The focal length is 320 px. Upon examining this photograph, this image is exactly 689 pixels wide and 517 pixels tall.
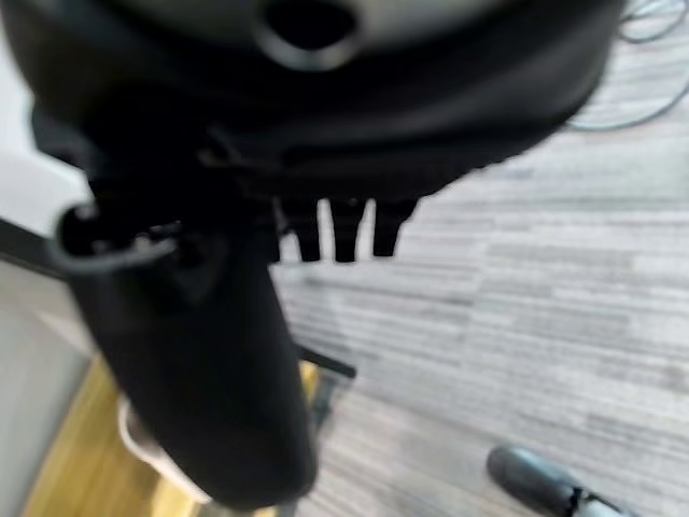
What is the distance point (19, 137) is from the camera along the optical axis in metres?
0.46

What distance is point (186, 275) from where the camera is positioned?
6.4cm

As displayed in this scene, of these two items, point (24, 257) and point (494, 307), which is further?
point (494, 307)

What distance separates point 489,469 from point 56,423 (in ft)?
2.04

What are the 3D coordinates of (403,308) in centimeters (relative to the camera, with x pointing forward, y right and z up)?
(63.4, 12.2, -7.8)

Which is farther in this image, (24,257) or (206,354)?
(24,257)

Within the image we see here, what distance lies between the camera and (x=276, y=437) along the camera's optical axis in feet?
0.28

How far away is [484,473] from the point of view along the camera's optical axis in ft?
1.56

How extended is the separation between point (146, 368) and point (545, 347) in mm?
568

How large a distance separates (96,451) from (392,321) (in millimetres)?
504

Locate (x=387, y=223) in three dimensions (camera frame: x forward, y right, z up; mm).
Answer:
(110, 16, 16)

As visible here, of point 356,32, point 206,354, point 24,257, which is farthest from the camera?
point 24,257

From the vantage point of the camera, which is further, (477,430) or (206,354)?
(477,430)

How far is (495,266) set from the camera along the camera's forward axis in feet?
1.90

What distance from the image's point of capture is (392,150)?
0.05 metres

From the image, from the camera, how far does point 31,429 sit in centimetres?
42.2

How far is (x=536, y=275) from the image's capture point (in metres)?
0.54

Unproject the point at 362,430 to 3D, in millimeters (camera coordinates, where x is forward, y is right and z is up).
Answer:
(587, 38, -295)

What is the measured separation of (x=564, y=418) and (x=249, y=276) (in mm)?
554

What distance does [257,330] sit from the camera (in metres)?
0.07

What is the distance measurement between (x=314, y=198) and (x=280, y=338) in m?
0.04

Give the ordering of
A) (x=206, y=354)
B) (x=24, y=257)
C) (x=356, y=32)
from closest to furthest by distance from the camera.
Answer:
(x=356, y=32) → (x=206, y=354) → (x=24, y=257)

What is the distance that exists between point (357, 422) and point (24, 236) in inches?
21.40
